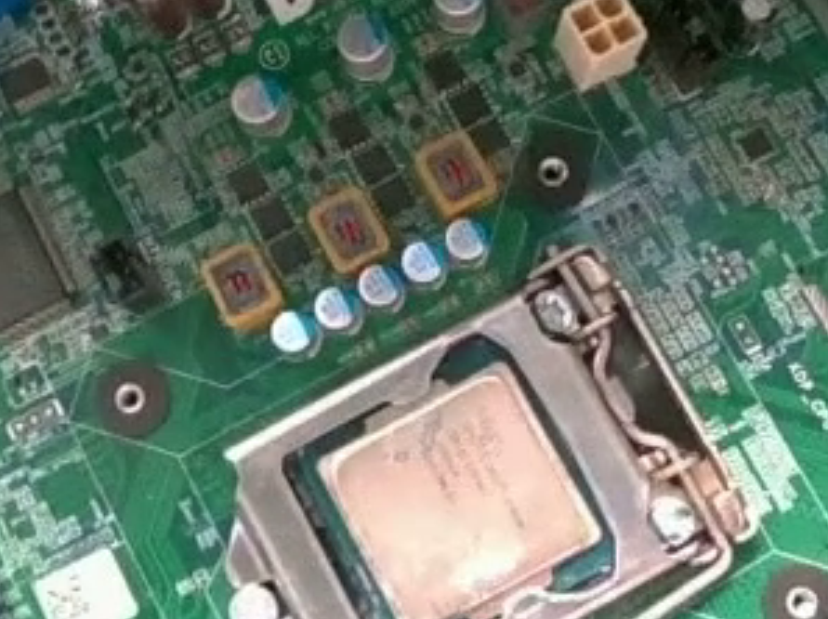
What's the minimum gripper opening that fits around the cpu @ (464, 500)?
3.2 cm.
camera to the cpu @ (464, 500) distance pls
16.1 cm.
